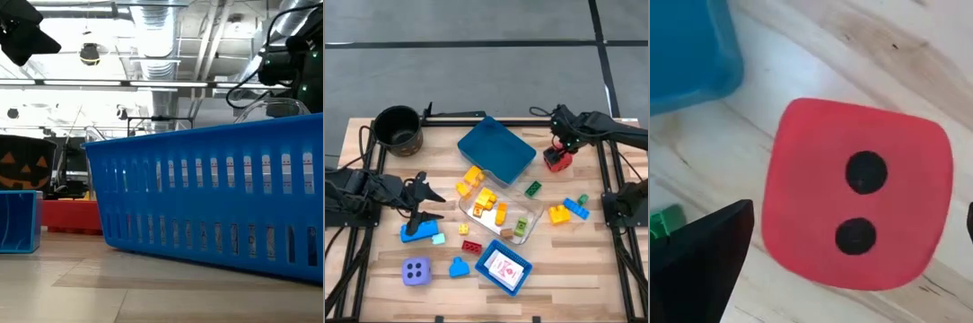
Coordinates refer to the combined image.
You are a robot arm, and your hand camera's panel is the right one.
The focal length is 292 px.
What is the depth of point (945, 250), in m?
0.209
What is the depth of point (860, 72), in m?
0.196
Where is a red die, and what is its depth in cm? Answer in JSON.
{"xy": [856, 194], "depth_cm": 12.3}
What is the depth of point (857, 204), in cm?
12.3
